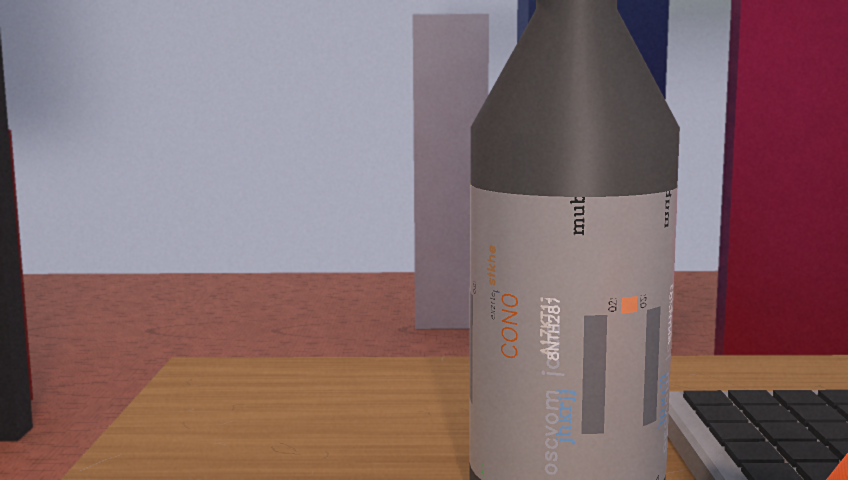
Depth reading at pixel 122,287?
1. 4.525 meters 2. 2.369 meters
Answer: 1.
Depth reading at pixel 543,258?
1. 0.987 meters 2. 0.291 meters 3. 0.657 meters 4. 0.437 meters
Answer: 2.
Depth reading at pixel 478,125?
1. 0.661 meters 2. 0.306 meters 3. 0.141 meters 4. 0.065 meters
Answer: 2.
